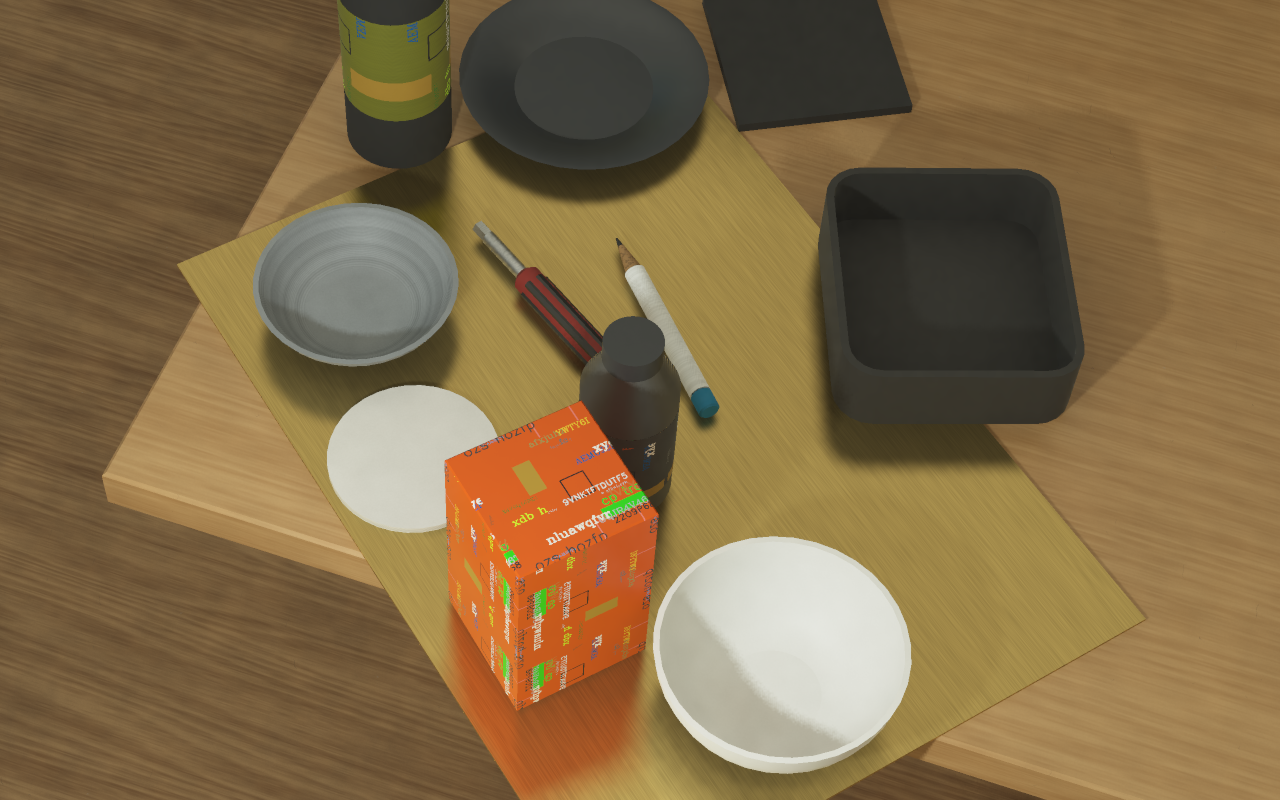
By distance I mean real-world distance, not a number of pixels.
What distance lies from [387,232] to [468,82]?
0.398 ft

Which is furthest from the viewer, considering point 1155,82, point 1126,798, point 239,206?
point 239,206

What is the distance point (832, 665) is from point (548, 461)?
0.19 metres

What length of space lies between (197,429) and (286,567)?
0.68 metres

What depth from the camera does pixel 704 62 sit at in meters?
1.40

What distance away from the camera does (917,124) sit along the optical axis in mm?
1404

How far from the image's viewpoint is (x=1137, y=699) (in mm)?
1191

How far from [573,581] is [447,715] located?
785 millimetres

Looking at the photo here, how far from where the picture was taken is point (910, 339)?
4.288ft

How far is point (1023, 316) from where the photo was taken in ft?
4.33

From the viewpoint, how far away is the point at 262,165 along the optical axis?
85.26 inches

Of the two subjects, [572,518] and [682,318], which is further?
[682,318]

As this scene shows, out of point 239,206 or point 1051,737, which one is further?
point 239,206

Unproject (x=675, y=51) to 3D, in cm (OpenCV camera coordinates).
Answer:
(2.1, -20.4, 141.0)

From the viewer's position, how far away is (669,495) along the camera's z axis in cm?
124.5

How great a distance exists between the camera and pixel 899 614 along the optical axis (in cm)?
115.2

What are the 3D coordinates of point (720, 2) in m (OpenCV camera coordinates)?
(0.048, -0.238, 1.445)
